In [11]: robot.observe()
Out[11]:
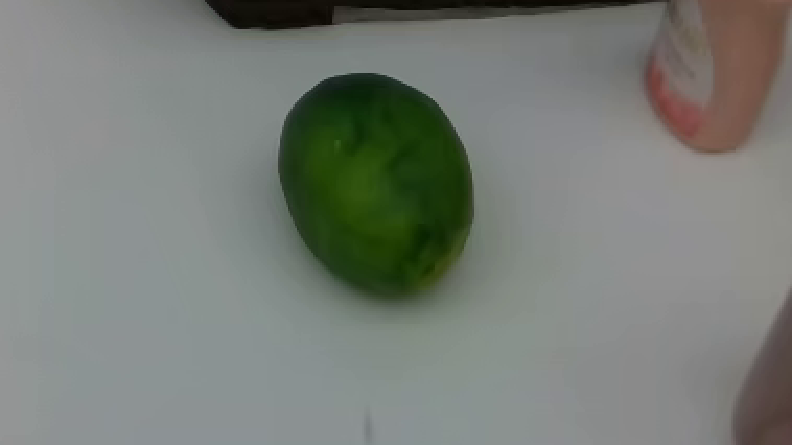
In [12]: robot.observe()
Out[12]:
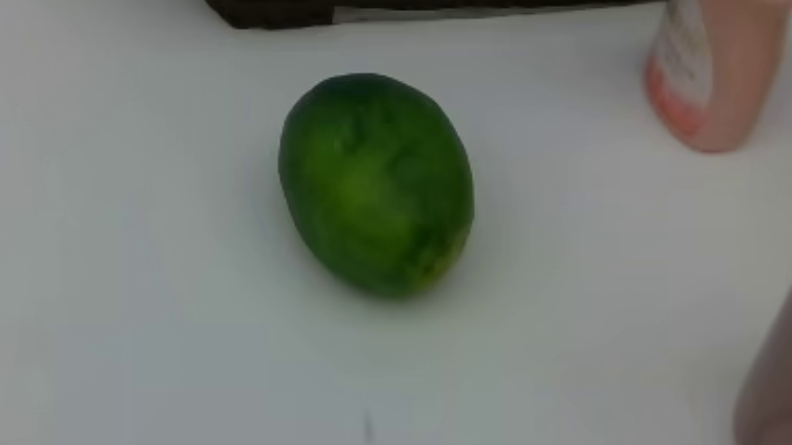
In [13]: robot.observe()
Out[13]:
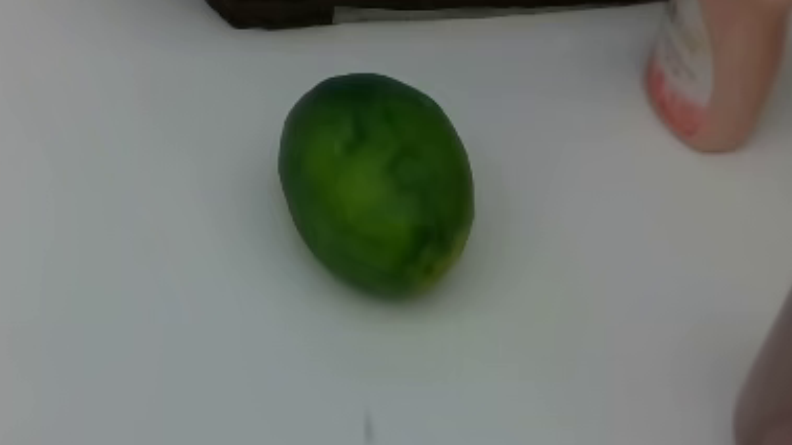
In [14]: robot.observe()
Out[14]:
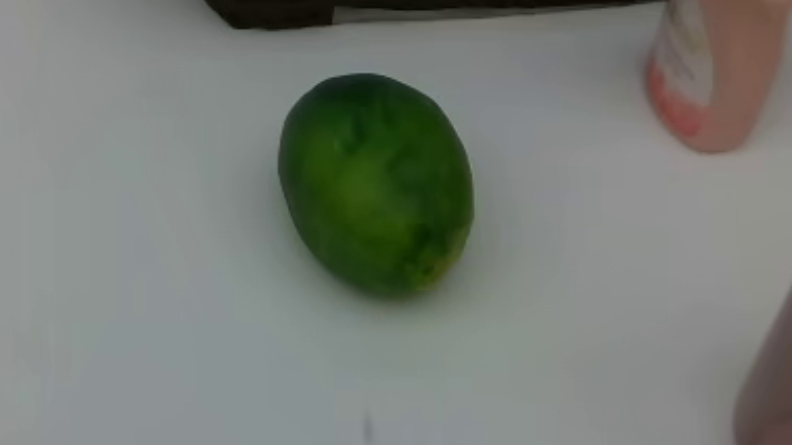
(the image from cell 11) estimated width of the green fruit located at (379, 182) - 6 cm
